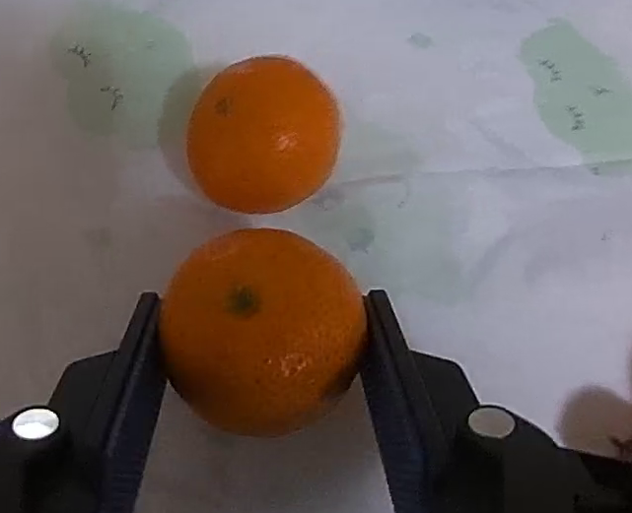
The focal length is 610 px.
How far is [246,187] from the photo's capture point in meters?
0.138

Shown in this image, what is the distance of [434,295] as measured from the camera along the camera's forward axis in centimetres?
14.9

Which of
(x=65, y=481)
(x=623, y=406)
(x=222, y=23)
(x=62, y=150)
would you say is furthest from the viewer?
(x=222, y=23)

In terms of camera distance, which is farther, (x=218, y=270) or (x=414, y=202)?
(x=414, y=202)

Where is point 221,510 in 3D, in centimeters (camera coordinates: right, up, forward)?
(-1.9, -5.5, 12.0)

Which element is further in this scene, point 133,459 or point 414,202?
point 414,202

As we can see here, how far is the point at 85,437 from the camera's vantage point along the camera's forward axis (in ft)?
0.257

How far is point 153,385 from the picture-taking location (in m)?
0.102

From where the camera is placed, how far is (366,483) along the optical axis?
12.6cm

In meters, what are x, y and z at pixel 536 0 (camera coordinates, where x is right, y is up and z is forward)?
(0.089, 0.097, 0.213)

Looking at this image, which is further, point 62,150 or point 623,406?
point 62,150

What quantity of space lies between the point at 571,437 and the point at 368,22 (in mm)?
146

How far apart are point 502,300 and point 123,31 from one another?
0.145m

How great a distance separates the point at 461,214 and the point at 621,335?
2.21 inches

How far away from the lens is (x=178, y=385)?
109mm

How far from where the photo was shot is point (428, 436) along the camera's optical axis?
8.1 centimetres

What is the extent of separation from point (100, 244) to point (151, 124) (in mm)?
41

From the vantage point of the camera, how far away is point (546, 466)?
0.072 metres

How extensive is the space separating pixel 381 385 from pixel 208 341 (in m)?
0.030

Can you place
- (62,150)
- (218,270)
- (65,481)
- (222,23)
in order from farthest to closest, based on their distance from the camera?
(222,23)
(62,150)
(218,270)
(65,481)

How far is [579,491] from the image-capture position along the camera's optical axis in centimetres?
7.3

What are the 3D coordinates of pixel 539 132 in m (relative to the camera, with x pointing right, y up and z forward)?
(0.071, 0.037, 0.179)

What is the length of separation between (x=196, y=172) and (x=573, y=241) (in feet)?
0.342
